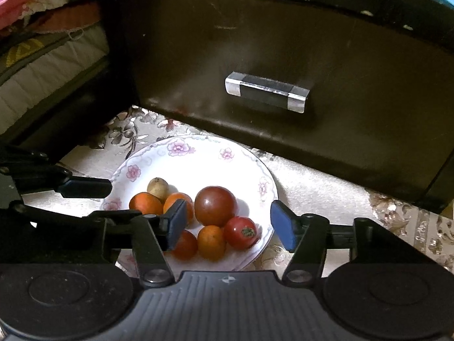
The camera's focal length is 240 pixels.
Q1. Any idea how wide the small red tomato at pixel 240,232 is? (in centimeters)
A1. 2.9 cm.

Q2. What's the as-the-crow-flies distance from the small red tomato at pixel 240,232 to the white floral plate at pixel 202,157? (in centimeters)
A2. 12.2 cm.

